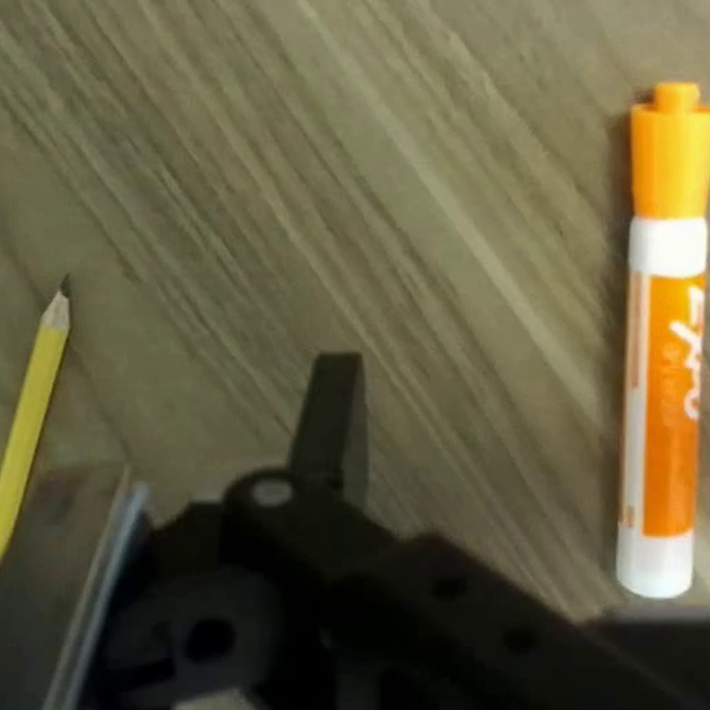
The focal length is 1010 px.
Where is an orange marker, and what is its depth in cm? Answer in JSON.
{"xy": [674, 126], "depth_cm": 21.7}
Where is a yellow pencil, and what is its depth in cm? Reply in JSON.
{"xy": [55, 321], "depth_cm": 25.4}
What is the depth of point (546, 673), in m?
0.080
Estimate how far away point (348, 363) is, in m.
0.150
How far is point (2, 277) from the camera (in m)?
0.256
